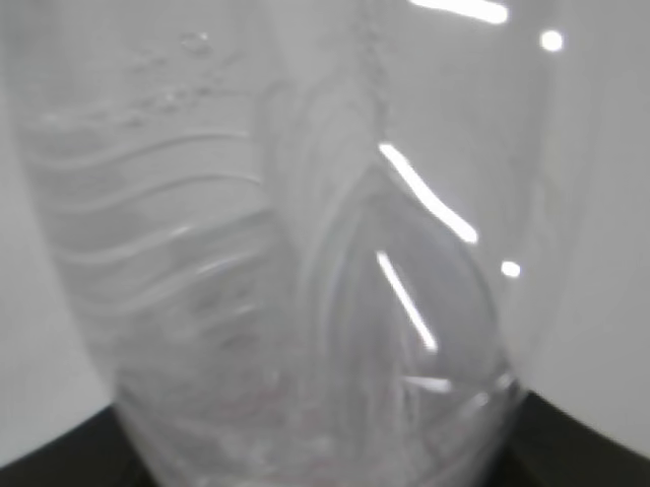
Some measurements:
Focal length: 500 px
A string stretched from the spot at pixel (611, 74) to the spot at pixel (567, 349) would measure 0.186 meters.
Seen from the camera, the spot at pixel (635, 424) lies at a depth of 0.294 meters.
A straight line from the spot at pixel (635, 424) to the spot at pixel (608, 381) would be 0.028 meters long.
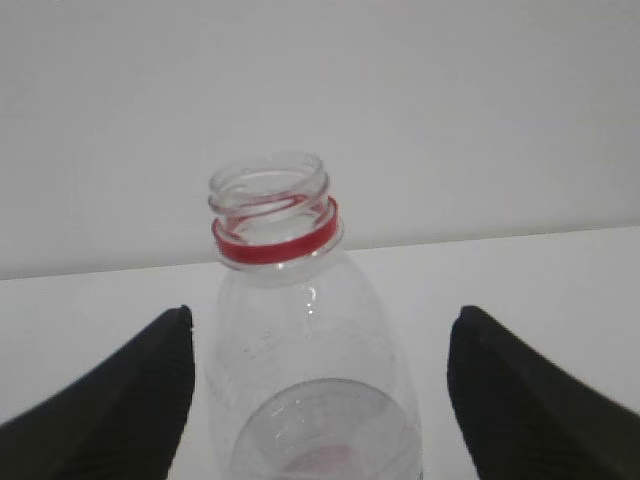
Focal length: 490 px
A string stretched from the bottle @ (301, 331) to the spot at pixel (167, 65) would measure 0.257 meters.
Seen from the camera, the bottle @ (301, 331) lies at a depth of 0.398 meters.
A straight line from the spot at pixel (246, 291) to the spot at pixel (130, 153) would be 0.173 meters long.
